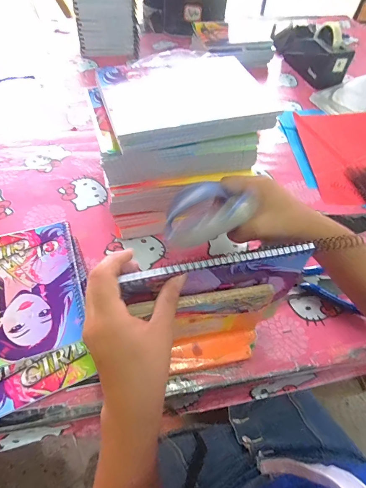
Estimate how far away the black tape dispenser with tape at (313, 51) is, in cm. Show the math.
Opposite edges: (276, 52), (355, 52)
Physical span ≈ 21.9 cm
Span in pixels = 355 − 276 = 79 px
Focal length ≈ 300 px
Distance from the camera = focal length × physical span / span in pixels = 300 × 21.9 / 79 = 83.2 cm
